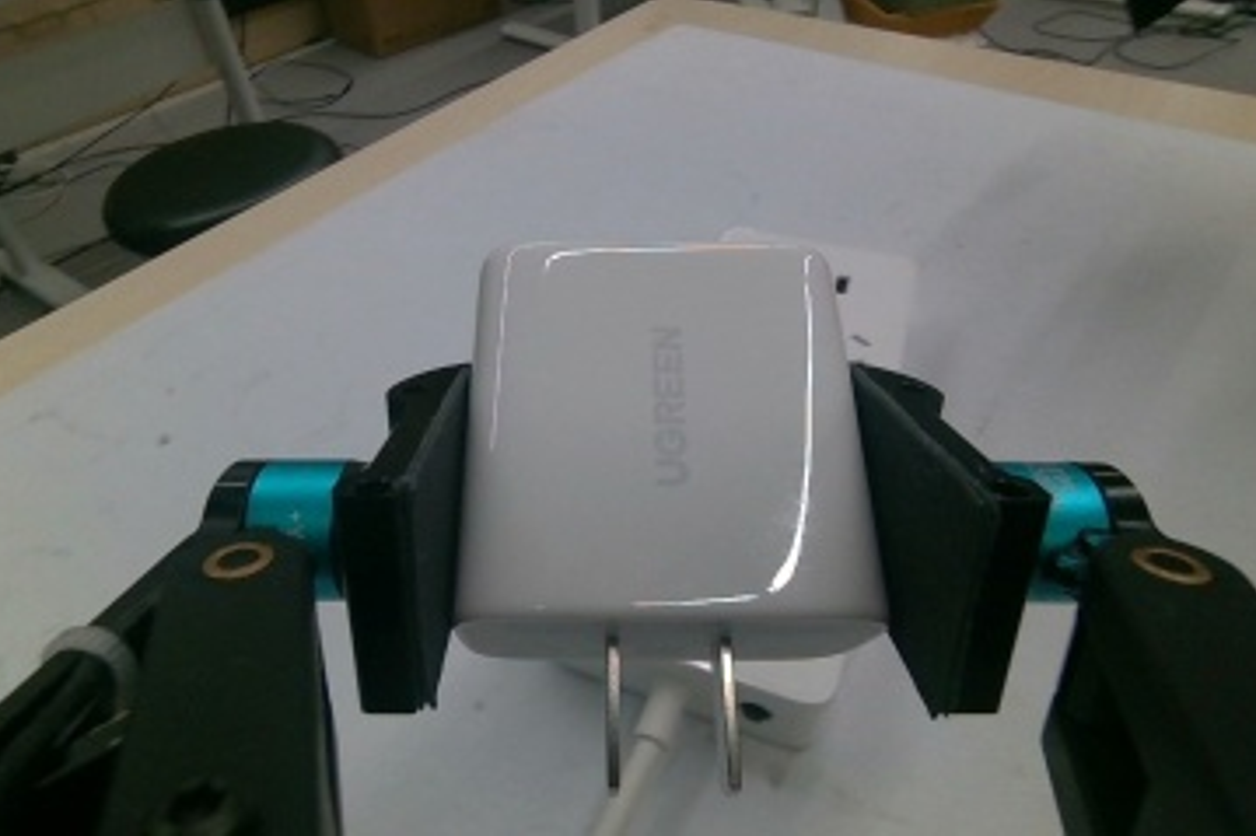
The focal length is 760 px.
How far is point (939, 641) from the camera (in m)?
0.081
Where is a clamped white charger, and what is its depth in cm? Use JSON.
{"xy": [673, 536], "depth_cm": 9.2}
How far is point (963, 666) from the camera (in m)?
0.078
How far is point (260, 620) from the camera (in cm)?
6.3
